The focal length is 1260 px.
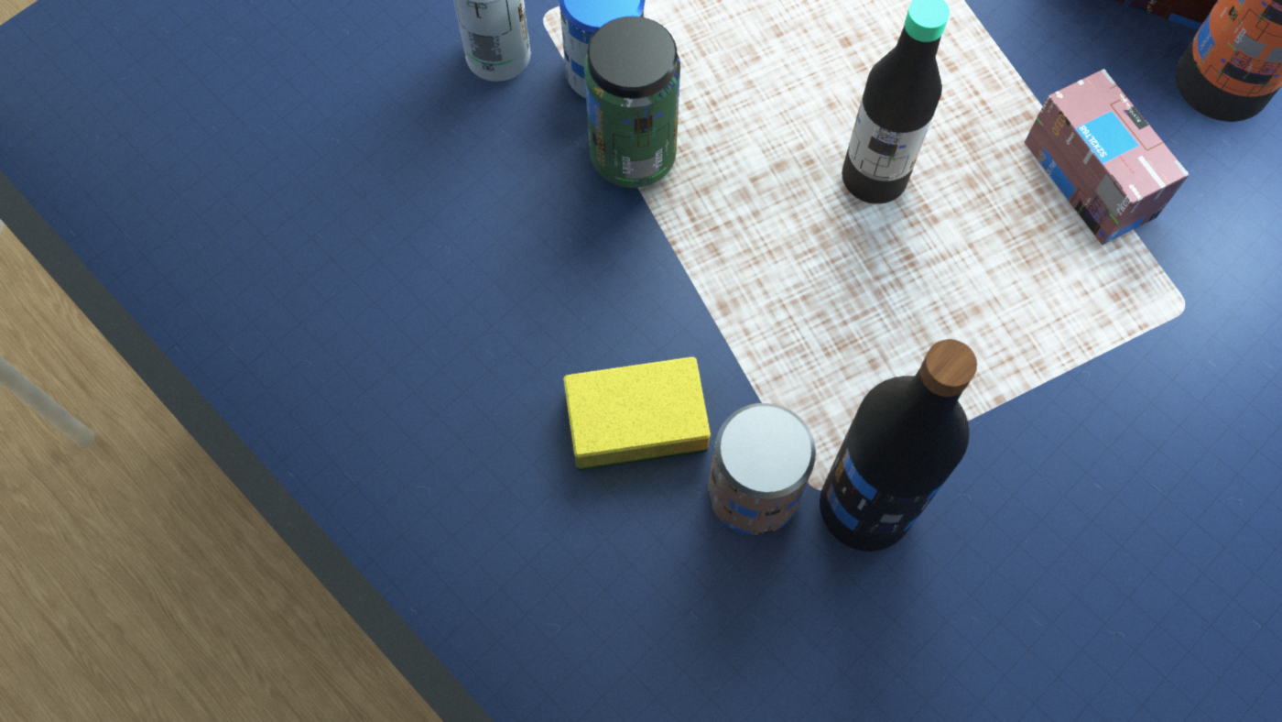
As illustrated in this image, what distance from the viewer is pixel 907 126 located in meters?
1.01

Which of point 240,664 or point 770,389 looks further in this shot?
point 240,664

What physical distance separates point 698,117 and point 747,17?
12.2 centimetres

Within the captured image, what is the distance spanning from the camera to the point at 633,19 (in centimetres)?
101.6

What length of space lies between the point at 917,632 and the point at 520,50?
0.61 m

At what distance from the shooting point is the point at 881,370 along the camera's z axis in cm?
106.3

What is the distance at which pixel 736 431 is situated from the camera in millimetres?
926

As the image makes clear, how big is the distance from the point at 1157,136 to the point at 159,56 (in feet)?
2.95

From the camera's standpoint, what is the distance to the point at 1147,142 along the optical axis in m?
1.06

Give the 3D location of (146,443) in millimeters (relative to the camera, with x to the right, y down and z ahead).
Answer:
(-777, 129, 1985)

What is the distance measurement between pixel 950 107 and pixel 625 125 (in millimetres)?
328

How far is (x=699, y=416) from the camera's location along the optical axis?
1.01 m

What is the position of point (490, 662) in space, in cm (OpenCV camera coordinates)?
(-11.6, 23.2, 97.0)

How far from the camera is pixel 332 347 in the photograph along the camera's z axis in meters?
1.07

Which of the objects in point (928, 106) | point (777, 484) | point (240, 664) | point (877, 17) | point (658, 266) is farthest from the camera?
point (240, 664)

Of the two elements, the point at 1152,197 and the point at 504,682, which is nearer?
the point at 504,682

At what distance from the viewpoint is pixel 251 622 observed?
1878 millimetres

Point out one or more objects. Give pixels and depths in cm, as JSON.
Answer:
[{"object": "bottle", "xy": [899, 451], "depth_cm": 81.6}, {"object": "can", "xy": [760, 467], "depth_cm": 91.5}]
